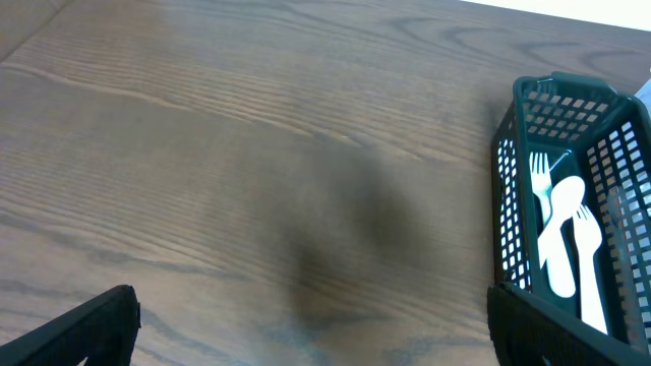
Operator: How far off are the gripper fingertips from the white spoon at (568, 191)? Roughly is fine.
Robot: 36 cm
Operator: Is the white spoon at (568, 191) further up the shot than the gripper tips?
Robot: yes
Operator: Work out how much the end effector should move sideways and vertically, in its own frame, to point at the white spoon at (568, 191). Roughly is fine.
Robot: 26 cm right, then 9 cm down
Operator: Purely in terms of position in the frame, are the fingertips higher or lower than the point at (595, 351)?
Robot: higher
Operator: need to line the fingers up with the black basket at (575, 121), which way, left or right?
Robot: right
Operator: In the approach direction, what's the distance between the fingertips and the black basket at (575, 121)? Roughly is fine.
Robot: 29 cm
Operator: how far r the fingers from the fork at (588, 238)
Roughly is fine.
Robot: 35 cm
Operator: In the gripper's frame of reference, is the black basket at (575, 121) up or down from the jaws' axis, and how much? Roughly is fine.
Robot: 3 cm down
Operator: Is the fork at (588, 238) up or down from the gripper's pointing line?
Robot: down
